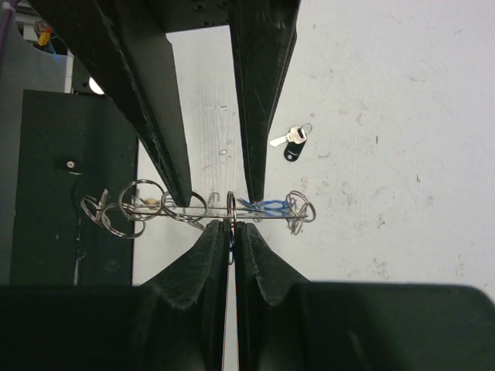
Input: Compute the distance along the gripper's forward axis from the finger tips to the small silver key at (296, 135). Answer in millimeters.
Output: roughly 276 mm
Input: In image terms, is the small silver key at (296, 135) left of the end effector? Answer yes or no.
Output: no
